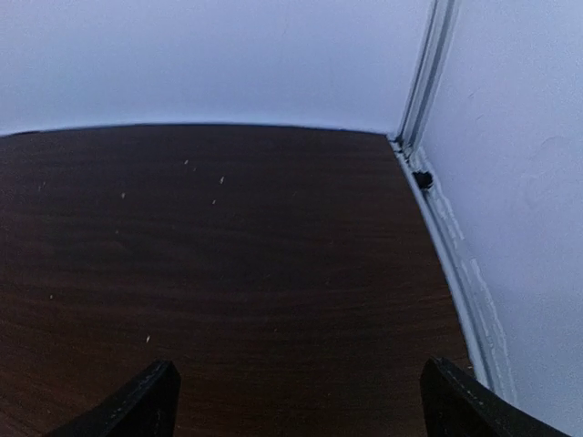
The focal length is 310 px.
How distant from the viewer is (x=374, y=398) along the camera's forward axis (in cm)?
18.1

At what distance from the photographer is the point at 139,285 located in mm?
228

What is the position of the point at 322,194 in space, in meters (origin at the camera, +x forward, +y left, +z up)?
(0.327, -0.028, 0.023)

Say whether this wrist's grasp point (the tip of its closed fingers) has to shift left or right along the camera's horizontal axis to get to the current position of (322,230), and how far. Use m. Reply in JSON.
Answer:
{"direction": "right", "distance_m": 0.022}

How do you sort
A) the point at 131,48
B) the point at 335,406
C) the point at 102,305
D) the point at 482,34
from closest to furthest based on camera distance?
the point at 335,406 → the point at 102,305 → the point at 482,34 → the point at 131,48

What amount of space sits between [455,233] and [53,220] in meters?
0.471

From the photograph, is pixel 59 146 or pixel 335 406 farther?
pixel 59 146

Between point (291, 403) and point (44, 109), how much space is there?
1.954 ft

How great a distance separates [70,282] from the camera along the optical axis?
0.714 ft

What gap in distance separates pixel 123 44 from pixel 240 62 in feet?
0.598

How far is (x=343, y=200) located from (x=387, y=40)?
0.245 metres

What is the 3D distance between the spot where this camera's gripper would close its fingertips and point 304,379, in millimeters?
113

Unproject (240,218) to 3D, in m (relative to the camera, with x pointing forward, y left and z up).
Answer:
(0.293, 0.053, -0.002)

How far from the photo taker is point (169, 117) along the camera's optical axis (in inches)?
17.48

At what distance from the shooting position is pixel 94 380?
16.6 centimetres

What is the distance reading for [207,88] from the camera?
41.6 centimetres

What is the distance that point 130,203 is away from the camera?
294 millimetres

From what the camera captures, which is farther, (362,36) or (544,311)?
(362,36)

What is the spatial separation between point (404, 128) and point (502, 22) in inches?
9.37

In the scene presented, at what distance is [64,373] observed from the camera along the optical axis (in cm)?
16.3

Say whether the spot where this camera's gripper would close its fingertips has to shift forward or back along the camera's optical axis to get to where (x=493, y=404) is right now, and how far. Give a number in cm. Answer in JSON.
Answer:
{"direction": "back", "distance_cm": 3.4}

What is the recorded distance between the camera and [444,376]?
0.080m

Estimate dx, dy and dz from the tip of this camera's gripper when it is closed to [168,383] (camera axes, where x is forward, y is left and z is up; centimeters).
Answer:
(-0.4, 4.5, -0.2)

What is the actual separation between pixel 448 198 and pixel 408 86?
0.181 meters

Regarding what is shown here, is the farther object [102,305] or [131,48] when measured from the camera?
[131,48]

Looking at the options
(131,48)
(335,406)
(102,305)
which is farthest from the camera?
(131,48)

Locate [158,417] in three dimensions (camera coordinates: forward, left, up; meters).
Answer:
(0.078, 0.044, -0.065)
